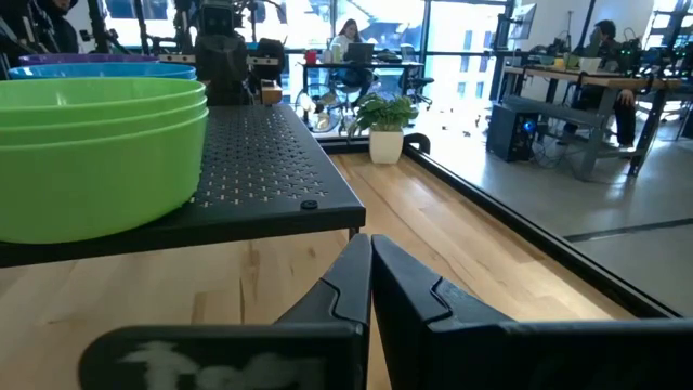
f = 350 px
(1) Estimate the distance that separates the spot at (127, 356) and the spot at (371, 165). [cm] Roughly is fine. Leave out the unit.
Solution: 69
(2) Which of the two, the spot at (371, 165) or the spot at (669, 34), is further from the camera?
Solution: spot at (669, 34)
(3) How much is the distance from the spot at (436, 141) to the spot at (334, 239)? [cm] Roughly is fine. Leave out the unit.
Solution: 383
(4) farther from camera: the spot at (129, 204) than the spot at (436, 141)? Answer yes or no.
Solution: no
(5) Can you tell if the spot at (334, 239) is more than 80 centimetres away from the camera? Answer yes or no.
Solution: no
(6) Report the depth value at the spot at (557, 15). [cm] Roughly is fine. Leave out the unit.
Solution: 376
